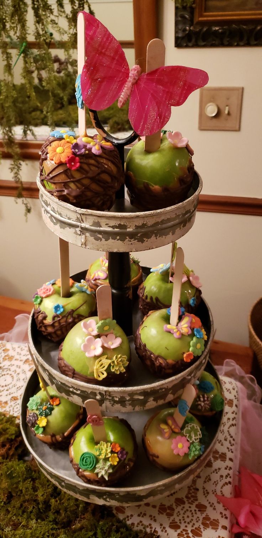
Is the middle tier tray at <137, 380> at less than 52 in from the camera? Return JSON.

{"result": true}

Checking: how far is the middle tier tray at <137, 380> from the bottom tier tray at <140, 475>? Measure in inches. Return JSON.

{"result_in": 5.6}

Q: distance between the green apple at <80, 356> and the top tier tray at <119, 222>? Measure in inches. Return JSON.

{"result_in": 7.6}

